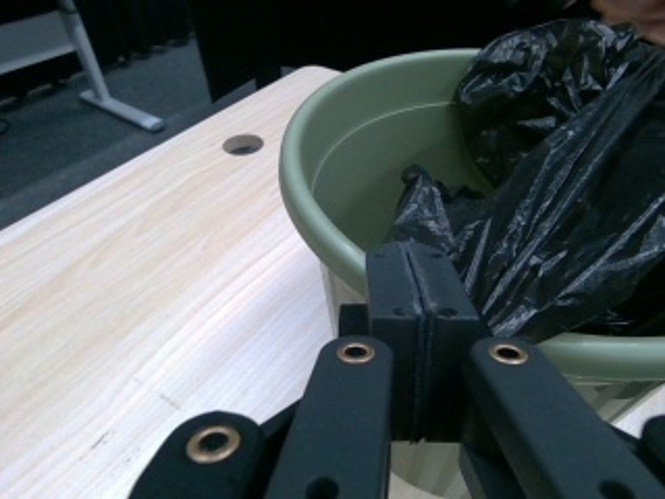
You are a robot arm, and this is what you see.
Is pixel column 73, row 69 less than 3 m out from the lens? Yep.
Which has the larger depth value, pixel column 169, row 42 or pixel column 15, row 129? Pixel column 169, row 42.
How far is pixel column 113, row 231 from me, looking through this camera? ~0.453 m.
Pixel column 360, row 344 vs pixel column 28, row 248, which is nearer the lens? Pixel column 360, row 344.
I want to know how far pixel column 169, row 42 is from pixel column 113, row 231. ~2.463 m.
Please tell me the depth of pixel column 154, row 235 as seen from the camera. ~0.447 m.
